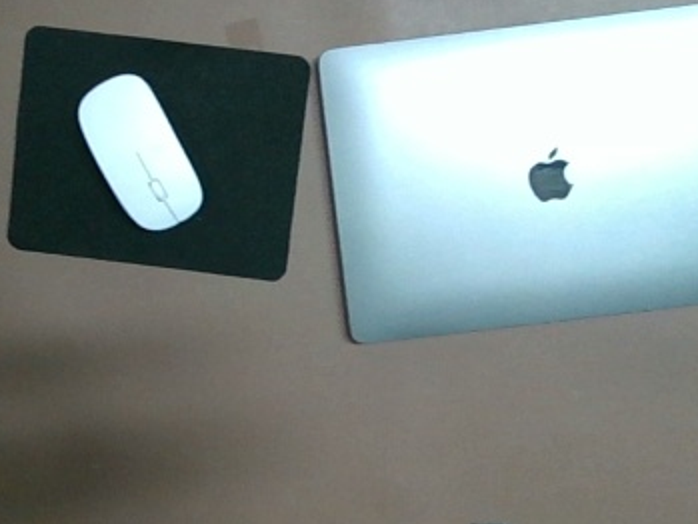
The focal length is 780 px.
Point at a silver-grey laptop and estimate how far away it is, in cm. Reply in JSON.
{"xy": [543, 173], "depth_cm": 54.6}
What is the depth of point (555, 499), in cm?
57.4
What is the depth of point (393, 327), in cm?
56.1
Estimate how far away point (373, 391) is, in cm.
57.0
